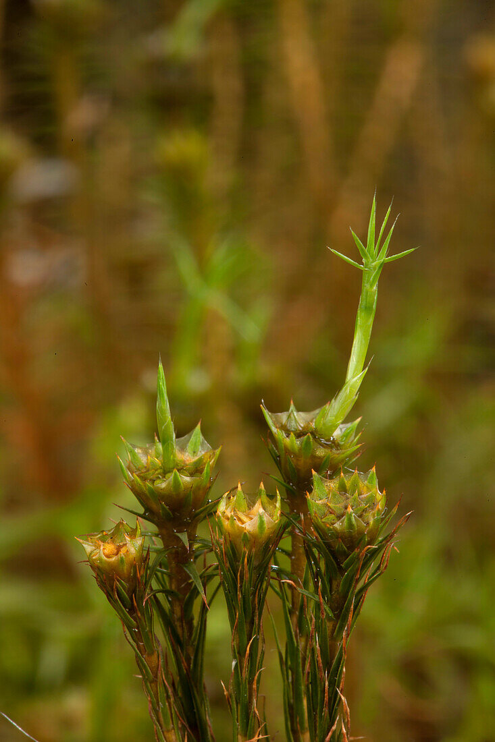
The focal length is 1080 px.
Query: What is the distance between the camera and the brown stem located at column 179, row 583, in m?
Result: 0.069 m
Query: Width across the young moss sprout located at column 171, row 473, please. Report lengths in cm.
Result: 0.6 cm
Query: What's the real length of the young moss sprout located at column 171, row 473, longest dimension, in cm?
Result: 1.0 cm
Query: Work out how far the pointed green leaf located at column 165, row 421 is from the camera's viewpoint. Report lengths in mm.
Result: 67 mm
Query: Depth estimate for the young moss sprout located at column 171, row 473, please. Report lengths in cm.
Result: 6.7 cm
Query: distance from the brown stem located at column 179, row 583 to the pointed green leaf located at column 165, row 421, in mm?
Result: 11 mm
